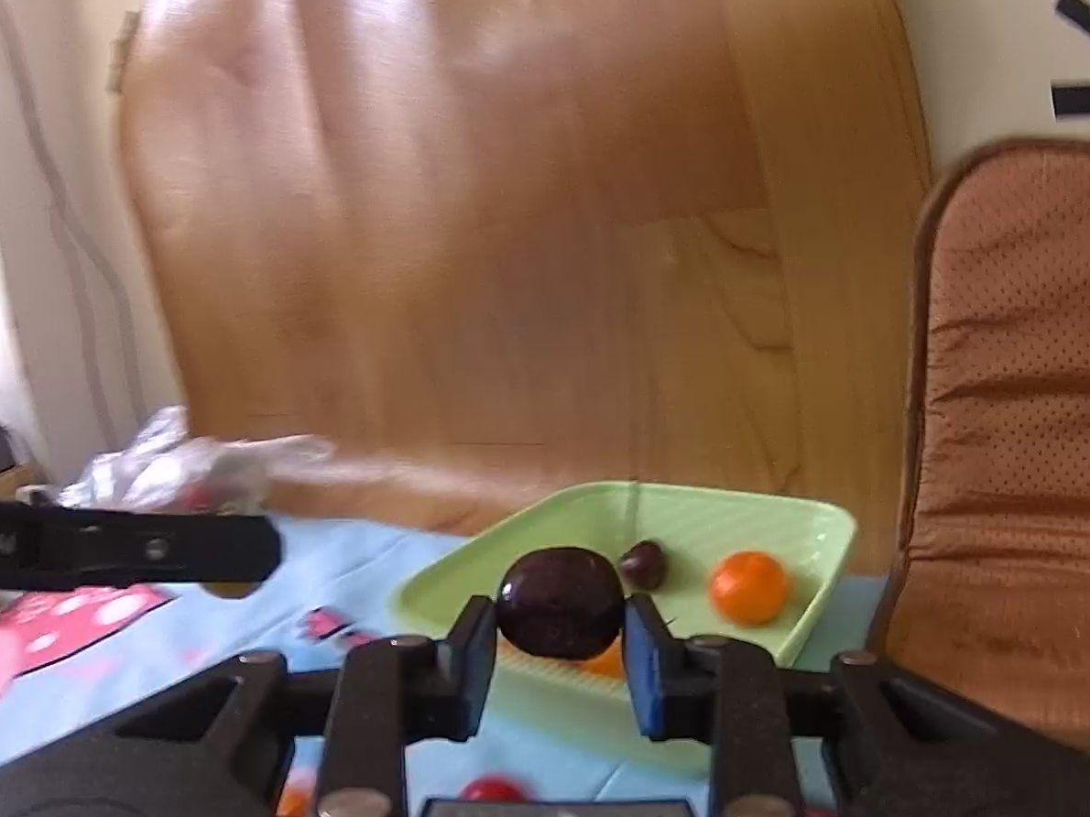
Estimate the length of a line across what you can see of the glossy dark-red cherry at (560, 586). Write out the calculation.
Real span ≈ 2.4 cm
Endpoints: (560, 547), (560, 659)
Span in the image = 659 - 547 = 112 px
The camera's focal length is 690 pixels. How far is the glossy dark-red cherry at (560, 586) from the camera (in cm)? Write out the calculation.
Distance = focal length × real span / span in the image = 690 × 2.4 / 112 = 14.8 cm
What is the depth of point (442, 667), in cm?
10.5
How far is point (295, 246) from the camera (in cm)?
54.5
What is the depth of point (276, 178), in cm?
52.4
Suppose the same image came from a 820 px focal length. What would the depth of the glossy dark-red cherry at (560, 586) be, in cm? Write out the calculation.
Distance = focal length × real span / span in the image = 820 × 2.4 / 112 = 17.6 cm
